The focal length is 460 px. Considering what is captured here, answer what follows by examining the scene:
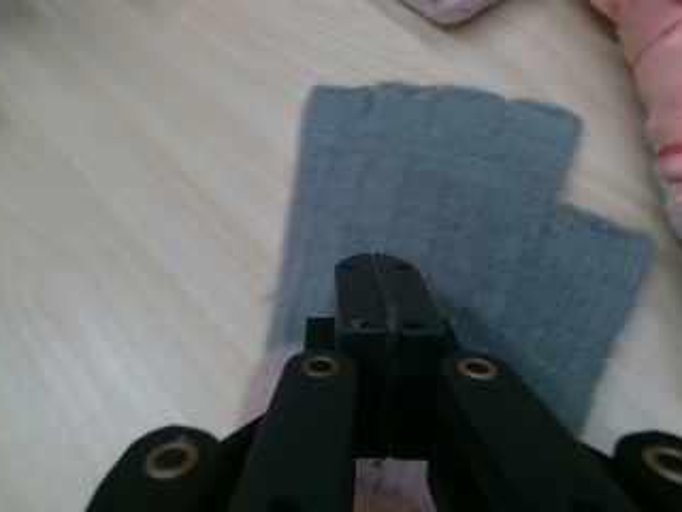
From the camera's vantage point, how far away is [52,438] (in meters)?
0.14

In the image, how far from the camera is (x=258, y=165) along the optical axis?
0.17 metres

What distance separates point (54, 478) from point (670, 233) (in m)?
0.20

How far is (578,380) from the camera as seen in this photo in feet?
0.35

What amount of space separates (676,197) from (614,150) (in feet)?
0.10

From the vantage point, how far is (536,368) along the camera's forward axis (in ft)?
0.36

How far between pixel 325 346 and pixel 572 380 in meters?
0.06

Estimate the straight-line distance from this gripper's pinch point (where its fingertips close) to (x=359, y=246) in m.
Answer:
0.03

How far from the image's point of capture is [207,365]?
0.458 feet

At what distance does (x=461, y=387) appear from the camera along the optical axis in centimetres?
6.5

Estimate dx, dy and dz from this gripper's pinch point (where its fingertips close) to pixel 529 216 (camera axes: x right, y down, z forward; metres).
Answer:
(0.047, -0.017, 0.016)

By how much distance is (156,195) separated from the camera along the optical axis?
0.549 feet

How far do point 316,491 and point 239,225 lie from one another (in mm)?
121

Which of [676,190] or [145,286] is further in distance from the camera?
[145,286]

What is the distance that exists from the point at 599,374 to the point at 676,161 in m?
0.07

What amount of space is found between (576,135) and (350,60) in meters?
0.09

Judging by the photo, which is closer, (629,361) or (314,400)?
(314,400)

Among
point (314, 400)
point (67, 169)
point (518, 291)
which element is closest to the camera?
point (314, 400)

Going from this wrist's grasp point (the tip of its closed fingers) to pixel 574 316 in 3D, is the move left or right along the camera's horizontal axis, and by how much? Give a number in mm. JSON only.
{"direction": "right", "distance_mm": 51}

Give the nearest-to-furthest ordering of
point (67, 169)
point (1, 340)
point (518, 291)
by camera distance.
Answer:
point (518, 291) → point (1, 340) → point (67, 169)

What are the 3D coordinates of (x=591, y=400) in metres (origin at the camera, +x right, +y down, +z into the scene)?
(0.061, 0.035, 0.114)

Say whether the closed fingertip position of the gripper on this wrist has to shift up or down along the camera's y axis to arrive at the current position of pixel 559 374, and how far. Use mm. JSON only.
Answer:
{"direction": "down", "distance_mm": 20}

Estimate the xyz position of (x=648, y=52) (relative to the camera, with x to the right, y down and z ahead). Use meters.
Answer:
(0.094, -0.062, 0.144)

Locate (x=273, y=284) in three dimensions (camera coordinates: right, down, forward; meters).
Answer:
(-0.022, 0.009, 0.148)

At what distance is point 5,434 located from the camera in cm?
13.7

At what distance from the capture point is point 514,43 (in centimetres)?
17.9
